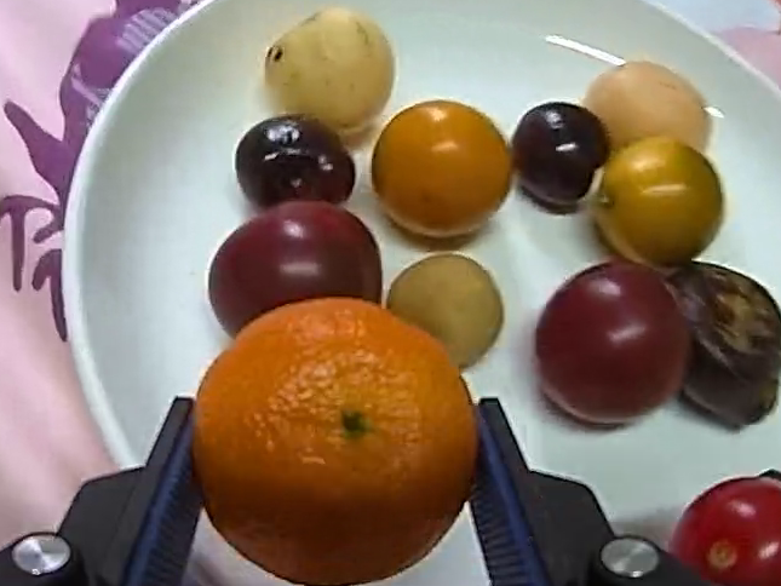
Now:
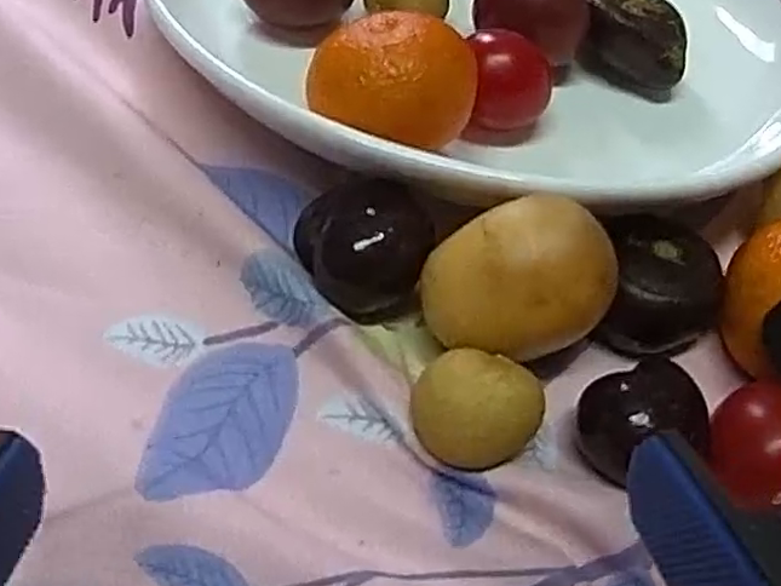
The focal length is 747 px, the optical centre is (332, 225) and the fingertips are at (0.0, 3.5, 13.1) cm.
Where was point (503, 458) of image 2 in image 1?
out of view
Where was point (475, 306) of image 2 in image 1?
out of view
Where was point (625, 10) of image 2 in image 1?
[728, 343]
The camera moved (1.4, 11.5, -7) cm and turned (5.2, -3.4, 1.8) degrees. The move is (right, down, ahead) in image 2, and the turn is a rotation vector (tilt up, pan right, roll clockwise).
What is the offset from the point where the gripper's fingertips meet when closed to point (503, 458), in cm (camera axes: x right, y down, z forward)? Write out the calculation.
In image 1: out of view, so can't triangulate
Depth by eye: about 15.2 cm
Right of the camera: about 3.7 cm
Down from the camera: about 5.0 cm
From the fingertips = (right, down, depth) - fingertips = (3.7, 5.0, 15.2) - (0.0, 3.5, 13.1) = (3.7, 1.5, 2.1) cm
Would closing now pinch that exact spot? no
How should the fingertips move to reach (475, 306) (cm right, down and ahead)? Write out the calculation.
In image 1: out of view, so can't triangulate
Depth by eye: about 15.7 cm
Right of the camera = (x - centre x) * depth / focal length = (475 - 332) * 15.7 / 747 = 3.0 cm
Down from the camera = (y - centre y) * depth / focal length = (306 - 225) * 15.7 / 747 = 1.7 cm
From the fingertips = (right, down, depth) - fingertips = (3.0, 1.7, 15.7) - (0.0, 3.5, 13.1) = (3.0, -1.8, 2.6) cm
Would closing now pinch that exact spot? no
